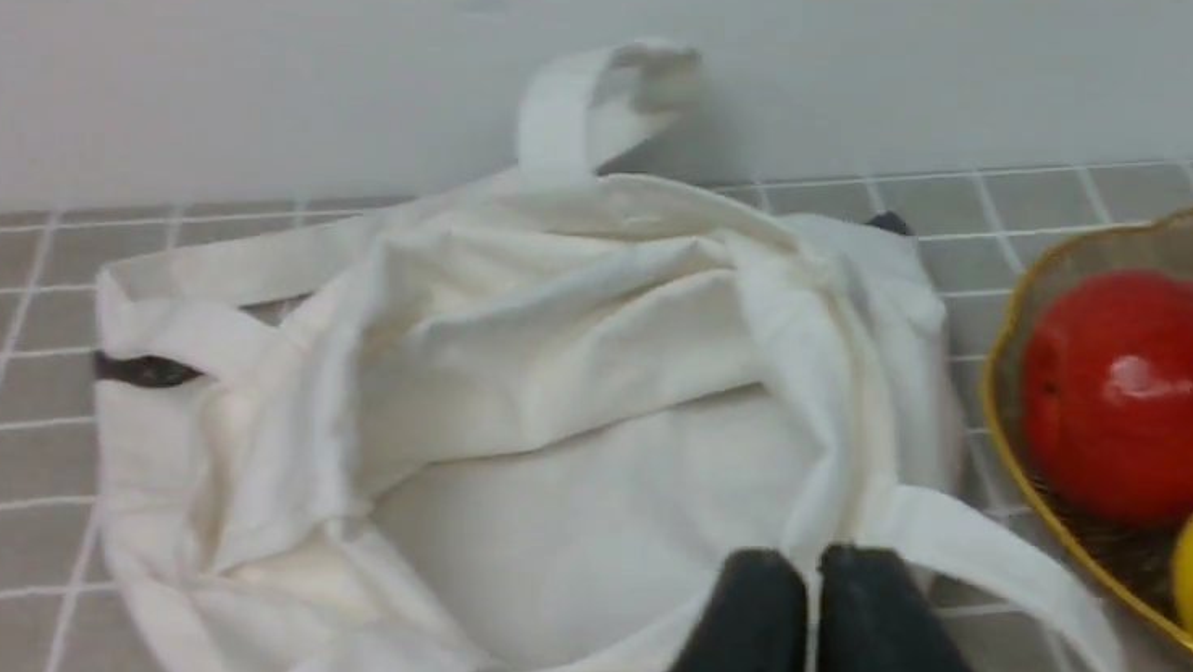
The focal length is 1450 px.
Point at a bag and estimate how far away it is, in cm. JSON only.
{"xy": [549, 386], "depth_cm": 47.6}
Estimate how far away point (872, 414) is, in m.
0.39
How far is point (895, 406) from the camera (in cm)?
40.3
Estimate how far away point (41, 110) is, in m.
0.57
